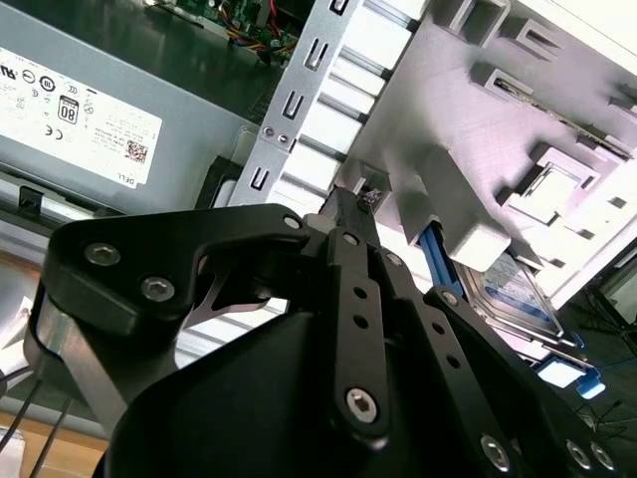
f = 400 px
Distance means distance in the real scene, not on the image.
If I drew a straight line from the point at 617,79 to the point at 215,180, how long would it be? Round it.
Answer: About 32 cm
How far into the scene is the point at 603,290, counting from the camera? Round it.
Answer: About 131 cm
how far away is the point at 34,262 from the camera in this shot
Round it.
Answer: About 44 cm
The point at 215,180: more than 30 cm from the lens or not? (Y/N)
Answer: N
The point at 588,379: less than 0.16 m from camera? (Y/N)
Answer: N
